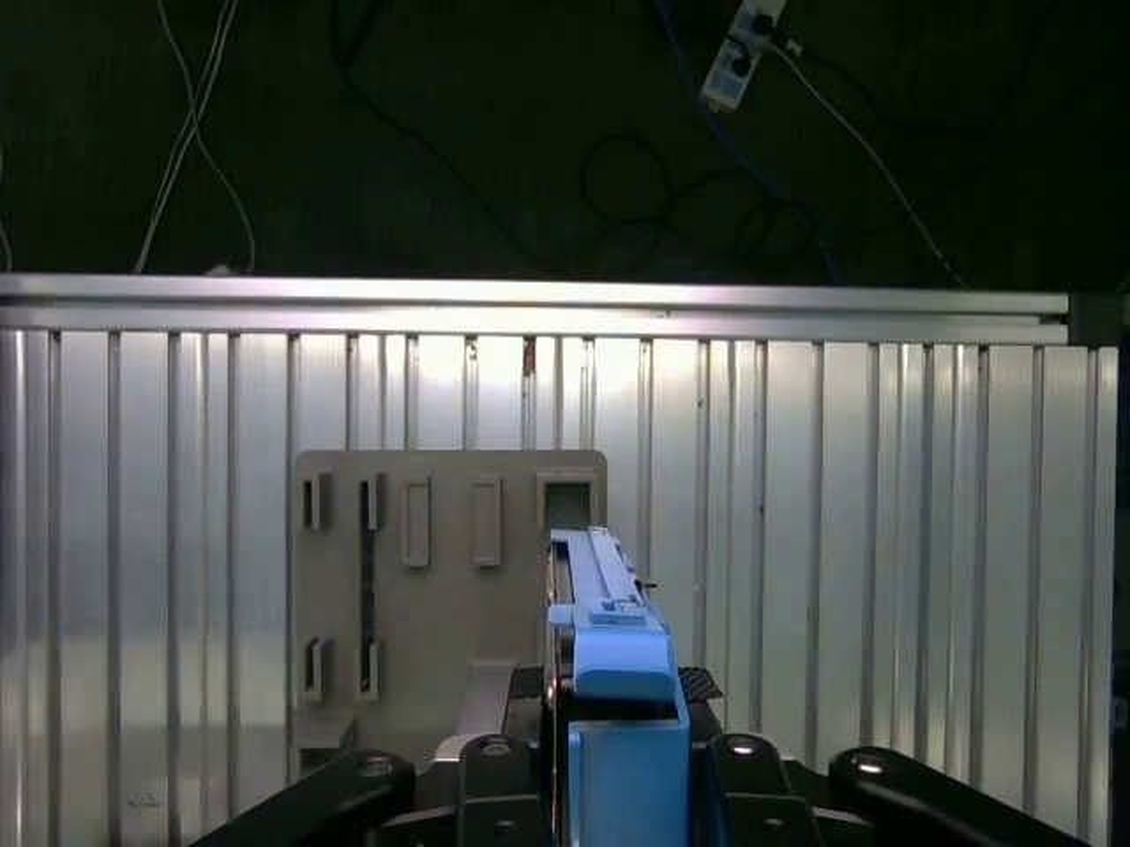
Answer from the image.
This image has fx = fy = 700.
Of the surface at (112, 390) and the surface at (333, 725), the surface at (112, 390) is lower.
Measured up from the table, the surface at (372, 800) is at 379 mm.
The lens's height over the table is 478 mm.
